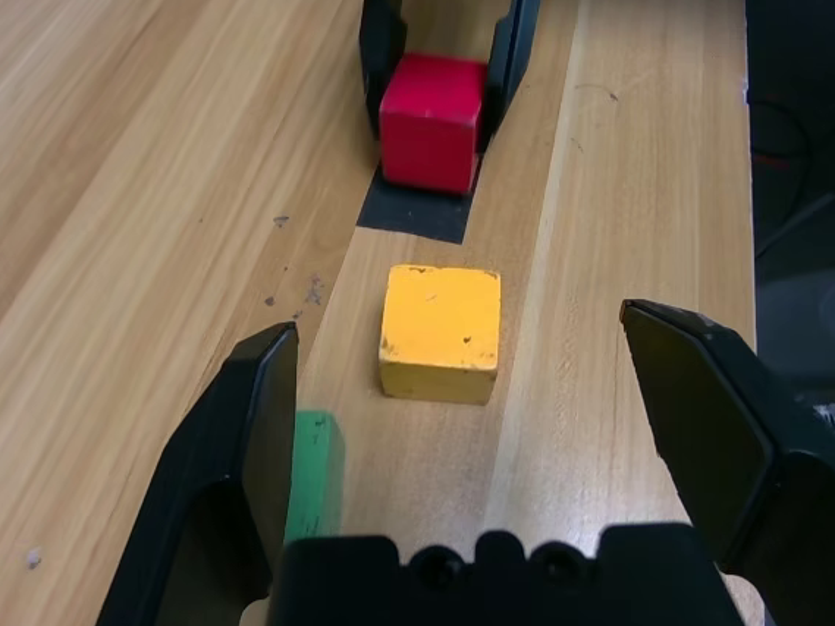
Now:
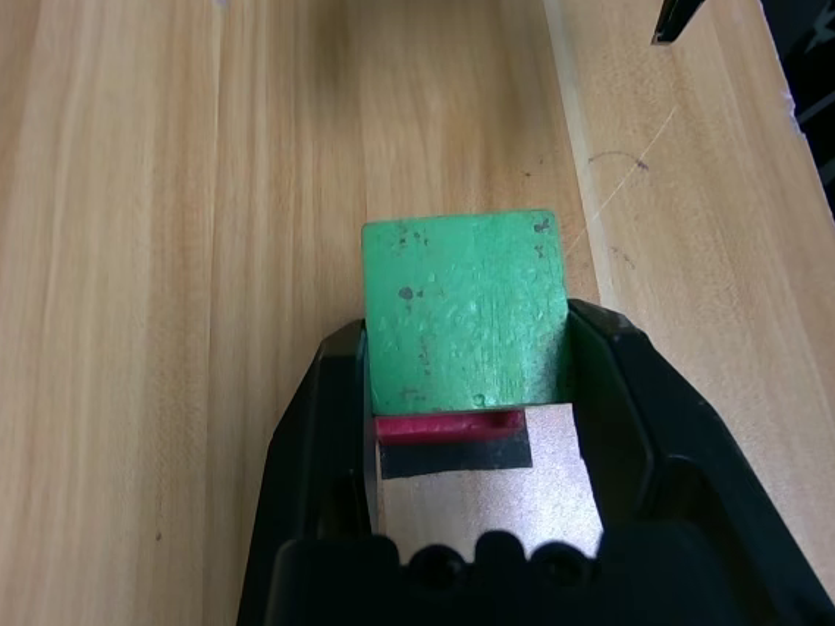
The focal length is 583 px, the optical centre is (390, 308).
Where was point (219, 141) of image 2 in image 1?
[327, 28]
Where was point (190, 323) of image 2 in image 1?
[269, 117]
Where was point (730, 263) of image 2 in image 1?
[657, 165]
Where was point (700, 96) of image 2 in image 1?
[675, 66]
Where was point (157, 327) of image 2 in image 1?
[248, 115]
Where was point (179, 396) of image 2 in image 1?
[247, 153]
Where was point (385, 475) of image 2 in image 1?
[359, 226]
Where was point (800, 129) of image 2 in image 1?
[746, 101]
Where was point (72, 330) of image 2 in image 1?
[196, 105]
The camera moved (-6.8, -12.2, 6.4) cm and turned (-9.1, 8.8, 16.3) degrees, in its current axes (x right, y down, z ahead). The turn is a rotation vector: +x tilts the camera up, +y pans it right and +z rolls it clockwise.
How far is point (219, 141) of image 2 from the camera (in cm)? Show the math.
Same point in image 1: (327, 28)
Lens distortion: small
Corrected for the turn = (327, 28) rotated by (9.1, -8.8, -16.3) degrees = (122, -63)
Disparity in y = -63 − 141 = -204 px
Pixels from centre = -63 − 308 = -371 px
Depth = (focal length × move down − pixels from centre × move ahead) / disparity = (583 × (-12.2) − (-371) × 6.4) / (-204) = (-7112.6 − (-2374.4)) / (-204) = -4738.2 / (-204) = 23.2 cm
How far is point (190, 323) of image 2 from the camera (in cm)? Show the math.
Same point in image 1: (269, 117)
Lens distortion: small
Corrected for the turn = (269, 117) rotated by (9.1, -8.8, -16.3) degrees = (91, 57)
Disparity in y = 57 − 323 = -266 px
Pixels from centre = 57 − 308 = -251 px
Depth = (focal length × move down − pixels from centre × move ahead) / disparity = (583 × (-12.2) − (-251) × 6.4) / (-266) = (-7112.6 − (-1606.4)) / (-266) = -5506.2 / (-266) = 20.7 cm
